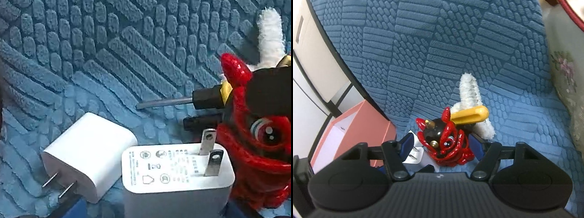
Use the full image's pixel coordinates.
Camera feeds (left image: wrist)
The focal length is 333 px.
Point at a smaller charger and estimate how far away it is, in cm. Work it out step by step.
Pixel: (89, 157)
Edge pixels: (62, 184), (117, 124)
Apparent size = √((117 - 62)² + (184 - 124)²) = 81 px
Physical size ≈ 5.1 cm
Distance from the camera = focal length · physical size / apparent size = 333 · 5.1 / 81 = 21.0 cm
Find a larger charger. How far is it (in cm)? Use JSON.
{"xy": [178, 197], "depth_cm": 14.7}
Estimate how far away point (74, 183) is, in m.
0.195
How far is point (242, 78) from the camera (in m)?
0.158
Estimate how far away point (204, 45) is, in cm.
24.7
